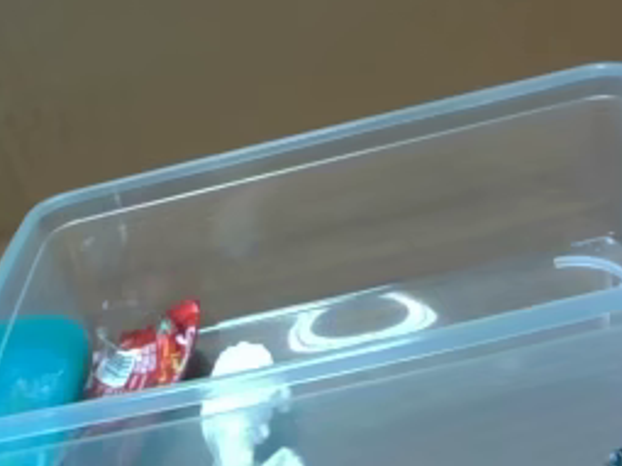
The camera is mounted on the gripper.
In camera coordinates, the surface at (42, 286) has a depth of 38.6 centimeters.
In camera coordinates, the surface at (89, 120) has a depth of 59.2 centimeters.
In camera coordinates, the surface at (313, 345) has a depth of 42.5 centimeters.
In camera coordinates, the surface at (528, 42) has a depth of 62.2 centimeters.
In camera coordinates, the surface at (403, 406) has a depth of 27.5 centimeters.
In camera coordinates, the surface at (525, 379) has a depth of 27.5 centimeters.
